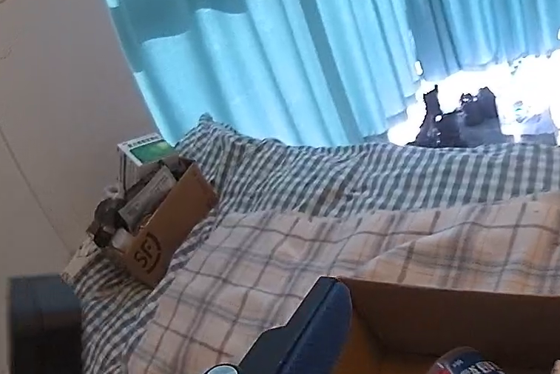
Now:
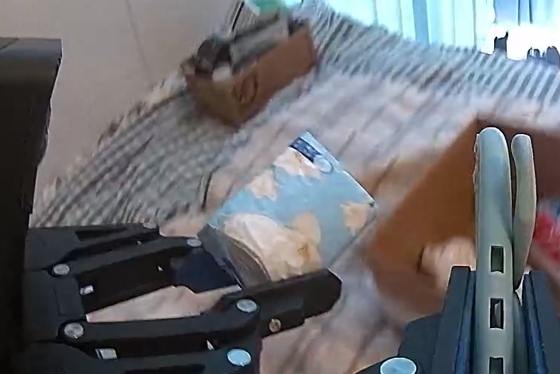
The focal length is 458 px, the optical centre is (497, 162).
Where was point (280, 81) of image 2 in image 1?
[181, 232]
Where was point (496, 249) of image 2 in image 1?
moved
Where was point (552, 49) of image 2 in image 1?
[485, 91]
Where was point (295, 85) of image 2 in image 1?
[196, 234]
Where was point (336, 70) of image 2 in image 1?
[231, 207]
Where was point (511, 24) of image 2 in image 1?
[439, 74]
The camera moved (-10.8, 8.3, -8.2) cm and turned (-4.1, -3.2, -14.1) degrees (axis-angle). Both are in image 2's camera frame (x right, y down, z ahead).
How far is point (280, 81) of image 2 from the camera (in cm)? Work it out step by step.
Match in image 1: (181, 232)
Lens distortion: too large to triangulate
Depth: about 71.8 cm
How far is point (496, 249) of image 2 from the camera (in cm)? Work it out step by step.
Match in image 1: it moved, so can't triangulate
Depth: about 11.3 cm
